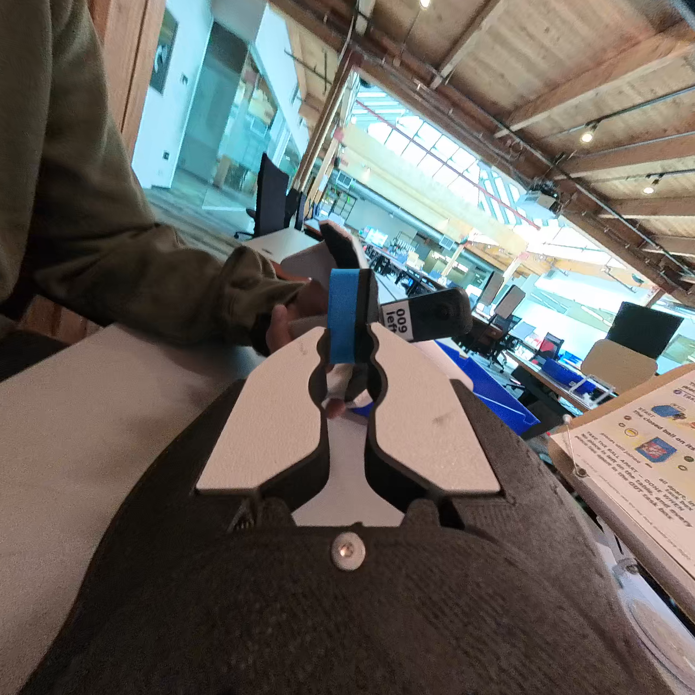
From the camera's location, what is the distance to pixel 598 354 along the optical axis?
174.5 centimetres

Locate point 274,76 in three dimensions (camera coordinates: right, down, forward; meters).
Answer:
(-1.242, -4.607, 4.965)

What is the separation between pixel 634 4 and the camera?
91.96 inches

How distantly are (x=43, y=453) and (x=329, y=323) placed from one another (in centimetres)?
20.2

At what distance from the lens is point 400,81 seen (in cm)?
427.8

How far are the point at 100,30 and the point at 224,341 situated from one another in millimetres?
639

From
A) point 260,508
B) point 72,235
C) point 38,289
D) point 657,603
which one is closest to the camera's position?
point 260,508

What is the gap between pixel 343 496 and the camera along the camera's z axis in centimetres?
27.1

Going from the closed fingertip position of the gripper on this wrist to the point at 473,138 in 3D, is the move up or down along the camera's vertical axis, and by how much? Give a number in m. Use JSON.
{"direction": "up", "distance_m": 3.304}

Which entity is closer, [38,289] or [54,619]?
[54,619]

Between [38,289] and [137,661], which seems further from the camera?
[38,289]

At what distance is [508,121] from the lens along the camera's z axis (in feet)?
14.05

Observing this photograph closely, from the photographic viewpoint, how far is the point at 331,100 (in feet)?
14.24

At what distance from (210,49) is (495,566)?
6268 millimetres

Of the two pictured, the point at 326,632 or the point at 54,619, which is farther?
the point at 54,619

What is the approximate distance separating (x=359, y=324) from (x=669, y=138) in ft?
17.48

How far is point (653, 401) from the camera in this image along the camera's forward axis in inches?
13.76

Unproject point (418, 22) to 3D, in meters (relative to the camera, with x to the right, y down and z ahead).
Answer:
(0.885, -4.062, 3.645)

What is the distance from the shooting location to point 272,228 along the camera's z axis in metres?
1.36

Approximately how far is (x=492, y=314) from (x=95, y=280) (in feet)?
13.38

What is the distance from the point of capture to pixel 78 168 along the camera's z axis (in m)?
0.27

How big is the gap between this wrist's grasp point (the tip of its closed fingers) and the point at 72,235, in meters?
0.32

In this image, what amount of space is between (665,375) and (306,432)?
50.2 cm

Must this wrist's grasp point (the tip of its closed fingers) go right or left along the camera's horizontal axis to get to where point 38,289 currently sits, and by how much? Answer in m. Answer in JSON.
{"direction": "left", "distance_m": 0.329}

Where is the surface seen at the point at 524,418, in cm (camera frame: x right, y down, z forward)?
(26.5, 10.6, 43.7)

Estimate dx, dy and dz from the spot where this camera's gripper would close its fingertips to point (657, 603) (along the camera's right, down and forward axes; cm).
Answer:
(38.3, 32.4, 21.6)

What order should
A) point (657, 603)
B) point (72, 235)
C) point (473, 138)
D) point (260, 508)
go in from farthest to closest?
1. point (473, 138)
2. point (657, 603)
3. point (72, 235)
4. point (260, 508)
